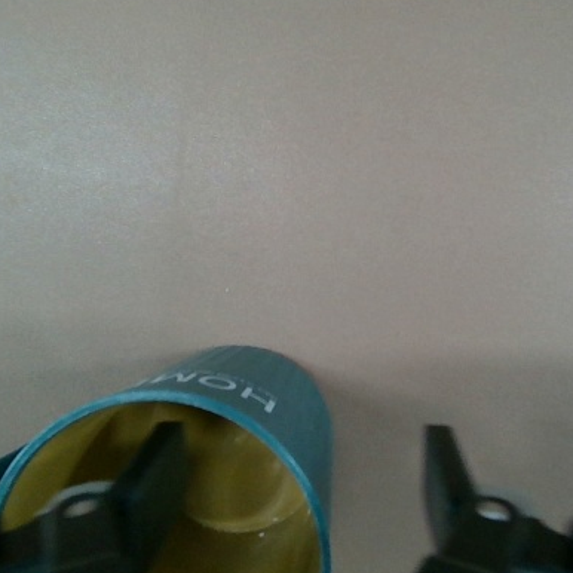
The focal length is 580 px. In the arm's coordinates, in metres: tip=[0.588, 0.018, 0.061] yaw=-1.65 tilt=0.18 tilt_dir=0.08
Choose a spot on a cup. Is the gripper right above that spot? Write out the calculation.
Cup: at (266, 410)
Spot straight below the gripper: (308, 450)
Offset right in the image: about -0.012 m
Offset up in the image: about 0.012 m
Image right, in the arm's axes = (cos(yaw), sin(yaw)) = (cos(-1.65), sin(-1.65)) = (-0.079, -0.997)
Image up, in the arm's axes = (-sin(yaw), cos(yaw)) = (0.997, -0.079)
Move = offset right * image right + offset up * image up = -0.012 * (-0.079, -0.997) + 0.012 * (0.997, -0.079) = (0.013, 0.011) m
Target = tip + move = (0.588, 0.018) + (0.013, 0.011) = (0.601, 0.029) m
Distance to move = sqrt(0.013^2 + 0.011^2) = 0.017 m
Lined up (within 0.02 m)? 0.017 < 0.02, so yes
